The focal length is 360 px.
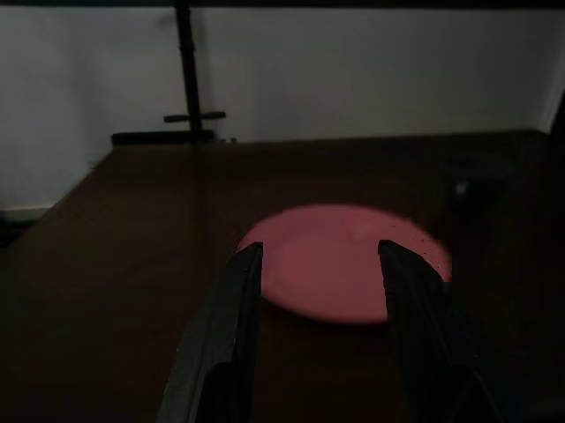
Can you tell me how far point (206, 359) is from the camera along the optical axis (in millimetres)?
65

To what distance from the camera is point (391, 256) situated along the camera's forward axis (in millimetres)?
98

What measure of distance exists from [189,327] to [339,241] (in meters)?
0.303

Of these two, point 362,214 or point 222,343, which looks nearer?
point 222,343

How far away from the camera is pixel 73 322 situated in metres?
0.270

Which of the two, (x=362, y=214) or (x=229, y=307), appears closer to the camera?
(x=229, y=307)

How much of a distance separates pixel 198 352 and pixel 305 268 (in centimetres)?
25.9

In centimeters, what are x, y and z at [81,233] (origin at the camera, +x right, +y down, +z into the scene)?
(-23.6, 3.4, 39.7)

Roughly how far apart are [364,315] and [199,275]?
0.153 m

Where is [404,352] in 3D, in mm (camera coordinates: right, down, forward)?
(28, 35, 83)

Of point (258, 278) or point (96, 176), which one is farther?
point (96, 176)

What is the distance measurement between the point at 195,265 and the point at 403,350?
281 mm

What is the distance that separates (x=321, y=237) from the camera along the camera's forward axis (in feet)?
1.213

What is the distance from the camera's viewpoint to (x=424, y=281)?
83 millimetres

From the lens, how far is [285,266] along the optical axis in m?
0.322

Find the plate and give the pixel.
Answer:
[352,260]

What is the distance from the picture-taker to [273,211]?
44.6 centimetres

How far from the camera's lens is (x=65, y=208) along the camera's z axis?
0.459 m
